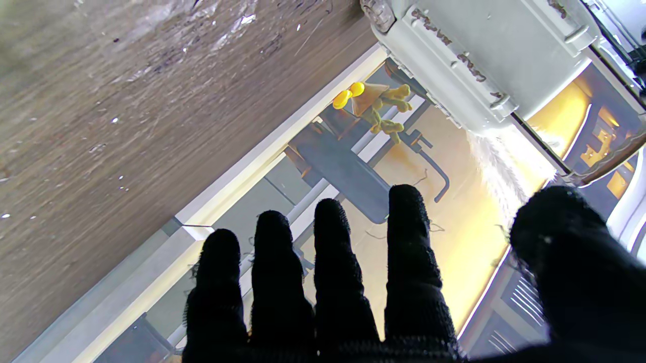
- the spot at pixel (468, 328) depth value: 55.5cm.
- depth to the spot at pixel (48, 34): 13.2cm.
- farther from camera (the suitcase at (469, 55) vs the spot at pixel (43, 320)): The spot at pixel (43, 320).
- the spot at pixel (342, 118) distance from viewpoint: 59.4cm.
